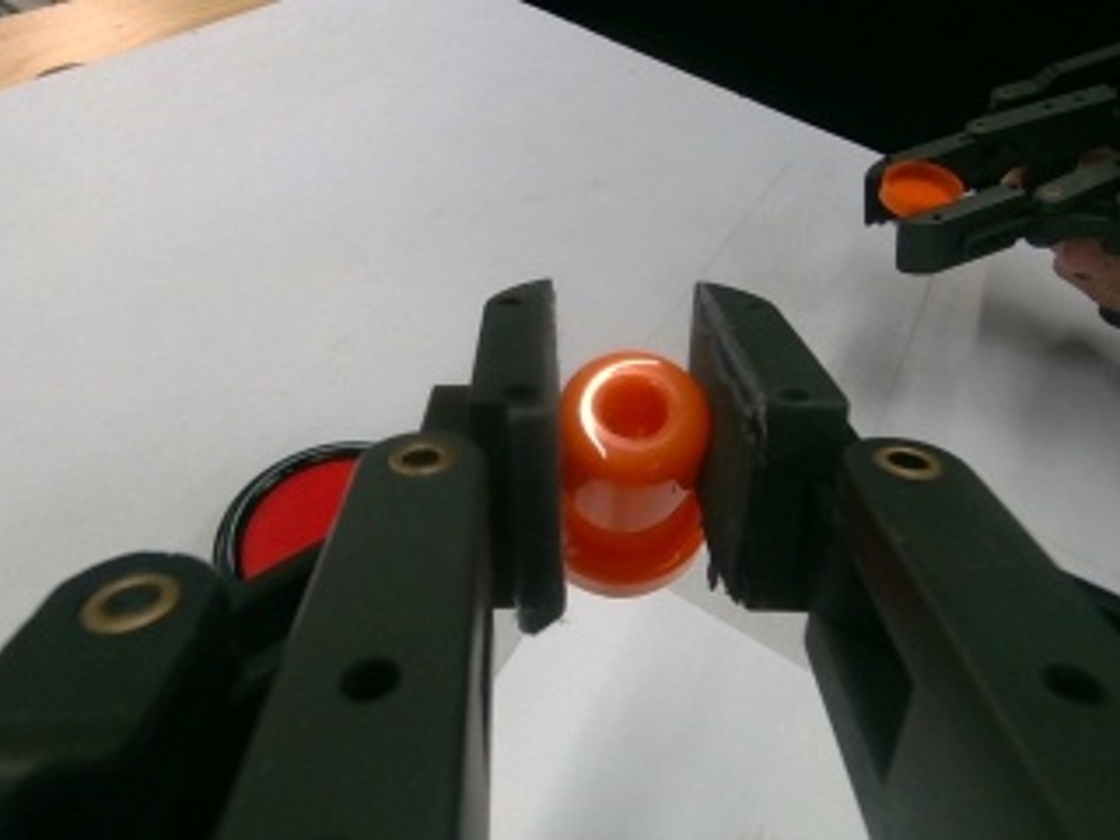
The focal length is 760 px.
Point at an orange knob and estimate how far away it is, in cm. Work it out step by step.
Position in the image: (635, 411)
Opposite edges: (635, 351), (635, 593)
Span in pixels = 593 - 351 = 242 px
Physical span: about 3.3 cm
Distance = focal length * physical span / span in pixels = 760 * 3.3 / 242 = 10.4 cm
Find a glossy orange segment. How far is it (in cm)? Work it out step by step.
Position in the image: (922, 187)
Opposite edges: (880, 189), (964, 189)
Span in pixels = 964 - 880 = 84 px
Physical span: about 2.9 cm
Distance = focal length * physical span / span in pixels = 760 * 2.9 / 84 = 26.2 cm
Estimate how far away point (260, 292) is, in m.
0.272
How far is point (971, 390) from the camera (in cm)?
31.6
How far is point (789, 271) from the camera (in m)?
0.352
